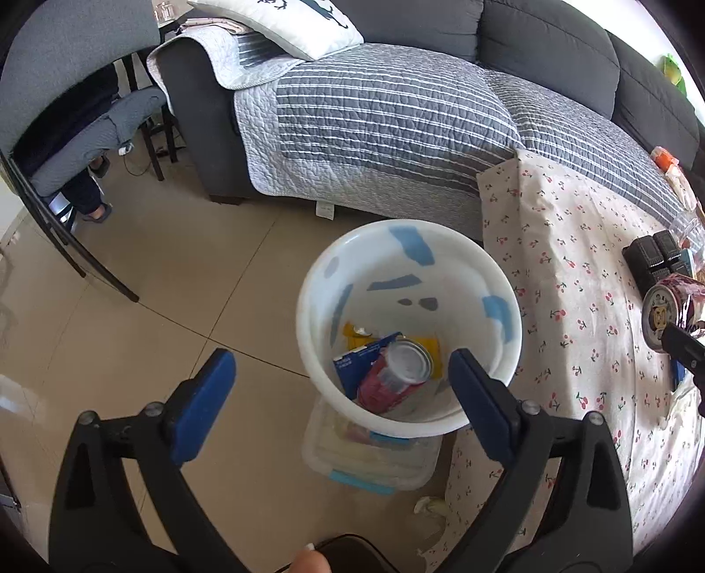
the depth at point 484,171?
0.384 m
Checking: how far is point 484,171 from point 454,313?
0.261 m
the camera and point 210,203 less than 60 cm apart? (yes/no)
no
